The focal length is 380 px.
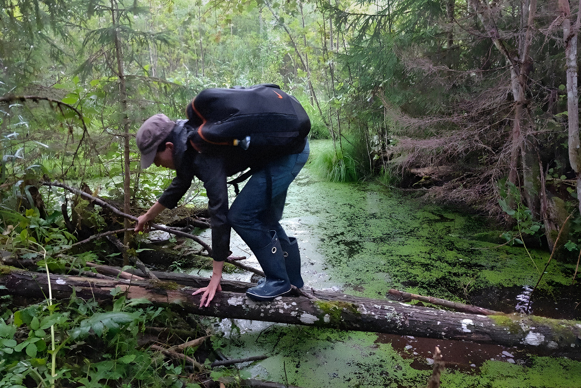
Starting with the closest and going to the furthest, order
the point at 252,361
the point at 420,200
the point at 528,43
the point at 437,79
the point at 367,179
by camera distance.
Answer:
1. the point at 252,361
2. the point at 528,43
3. the point at 437,79
4. the point at 420,200
5. the point at 367,179

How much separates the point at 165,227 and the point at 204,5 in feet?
15.5

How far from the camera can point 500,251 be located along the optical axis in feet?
10.1

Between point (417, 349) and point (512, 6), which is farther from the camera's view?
point (512, 6)

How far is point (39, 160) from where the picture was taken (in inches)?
97.2

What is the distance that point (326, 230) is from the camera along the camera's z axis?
3631 millimetres

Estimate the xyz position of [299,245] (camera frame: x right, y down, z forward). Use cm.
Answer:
(8, 45, 331)

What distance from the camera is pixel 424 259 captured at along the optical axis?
9.86ft

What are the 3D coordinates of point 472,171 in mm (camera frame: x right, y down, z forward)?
(1701, -209, 3518)

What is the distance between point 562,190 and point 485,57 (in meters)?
1.31

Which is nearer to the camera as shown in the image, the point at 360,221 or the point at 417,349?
the point at 417,349

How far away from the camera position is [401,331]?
5.99 feet

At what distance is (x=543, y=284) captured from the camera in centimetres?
255

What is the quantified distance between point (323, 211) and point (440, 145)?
1430mm

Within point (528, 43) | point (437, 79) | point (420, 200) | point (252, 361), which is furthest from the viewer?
point (420, 200)

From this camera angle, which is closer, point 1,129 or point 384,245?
point 1,129

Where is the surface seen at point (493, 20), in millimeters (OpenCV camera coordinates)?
(1565, -1341, 2908)

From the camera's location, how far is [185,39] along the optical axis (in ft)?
27.7

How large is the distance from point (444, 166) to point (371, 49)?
1599 mm

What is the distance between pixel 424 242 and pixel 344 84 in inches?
109

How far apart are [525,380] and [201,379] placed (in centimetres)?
151

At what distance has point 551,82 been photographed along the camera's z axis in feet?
9.68

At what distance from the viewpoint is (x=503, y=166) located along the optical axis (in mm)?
3133
